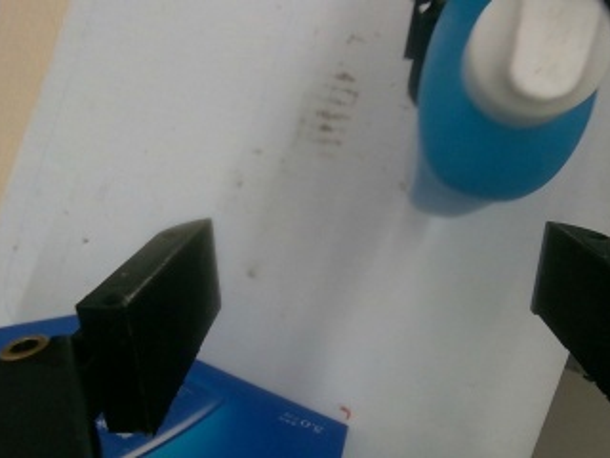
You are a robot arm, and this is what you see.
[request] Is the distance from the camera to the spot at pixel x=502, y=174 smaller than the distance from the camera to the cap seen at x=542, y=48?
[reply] No
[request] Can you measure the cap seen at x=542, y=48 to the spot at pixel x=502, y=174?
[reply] 0.035 meters
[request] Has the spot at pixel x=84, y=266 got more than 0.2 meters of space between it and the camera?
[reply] Yes
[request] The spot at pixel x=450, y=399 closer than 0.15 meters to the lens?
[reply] No
